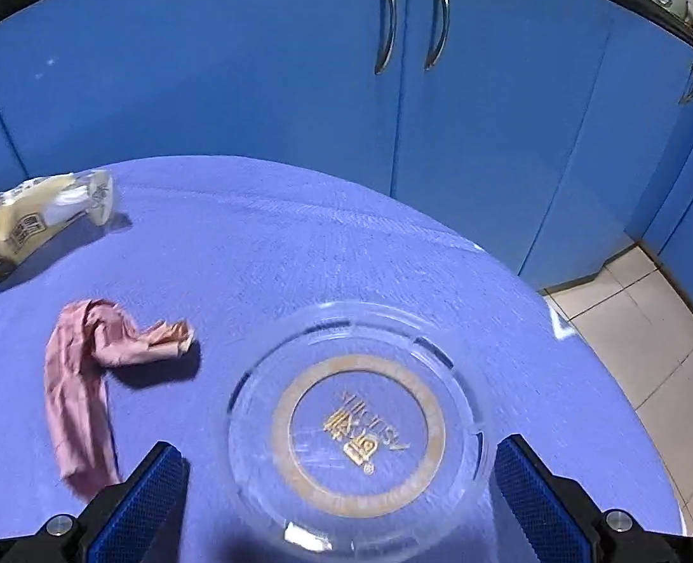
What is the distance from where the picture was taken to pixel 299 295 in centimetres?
15.4

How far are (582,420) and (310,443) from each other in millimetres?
100

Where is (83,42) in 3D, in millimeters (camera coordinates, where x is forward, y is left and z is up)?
(206, 196, 193)

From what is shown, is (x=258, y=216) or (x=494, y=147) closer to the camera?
(x=258, y=216)

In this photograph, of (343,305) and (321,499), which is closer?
(321,499)

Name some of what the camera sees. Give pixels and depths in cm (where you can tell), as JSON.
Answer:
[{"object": "pink crumpled strip", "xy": [90, 387], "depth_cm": 11.1}, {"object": "clear glass ashtray", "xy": [361, 429]}, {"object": "wrapper", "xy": [40, 222], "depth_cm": 15.2}]

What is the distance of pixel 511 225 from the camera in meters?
0.647

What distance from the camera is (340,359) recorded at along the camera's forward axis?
0.442 feet

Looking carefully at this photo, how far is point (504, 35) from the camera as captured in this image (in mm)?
357

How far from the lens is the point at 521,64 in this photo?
396 millimetres

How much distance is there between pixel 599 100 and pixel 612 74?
55 millimetres

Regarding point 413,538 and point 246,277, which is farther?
point 246,277

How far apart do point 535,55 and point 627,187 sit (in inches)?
21.18

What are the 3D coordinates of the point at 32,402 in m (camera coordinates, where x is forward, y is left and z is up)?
(0.115, 0.129, -0.045)

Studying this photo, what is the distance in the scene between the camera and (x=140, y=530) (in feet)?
0.236

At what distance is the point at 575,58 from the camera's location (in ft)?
1.346

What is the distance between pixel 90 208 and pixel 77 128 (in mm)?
158

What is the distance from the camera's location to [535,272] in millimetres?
831
